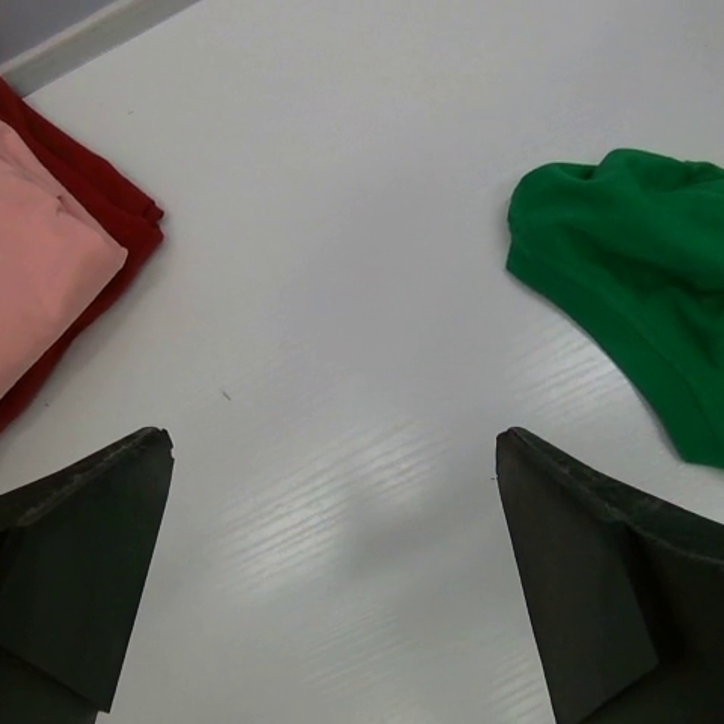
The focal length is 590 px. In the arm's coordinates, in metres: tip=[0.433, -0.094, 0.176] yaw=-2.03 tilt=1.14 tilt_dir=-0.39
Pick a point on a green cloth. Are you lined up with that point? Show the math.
Green cloth: pixel (694, 267)
Where the gripper would land if lowered straight down: (392, 477)
Error right in the picture: about 0.141 m
Error up in the picture: about 0.087 m
Picture right, in the arm's axes = (cos(yaw), sin(yaw)) = (cos(-2.03), sin(-2.03)) = (-0.443, -0.896)
Picture up, in the arm's axes = (-sin(yaw), cos(yaw)) = (0.896, -0.443)
Move = error right * picture right + error up * picture up = 0.141 * (-0.443, -0.896) + 0.087 * (0.896, -0.443) = (0.015, -0.165) m
Target = tip + move = (0.433, -0.094) + (0.015, -0.165) = (0.448, -0.259) m
Distance to move = sqrt(0.015^2 + (-0.165)^2) = 0.166 m
Lined up (within 0.02 m)? 0.166 >= 0.02, so no
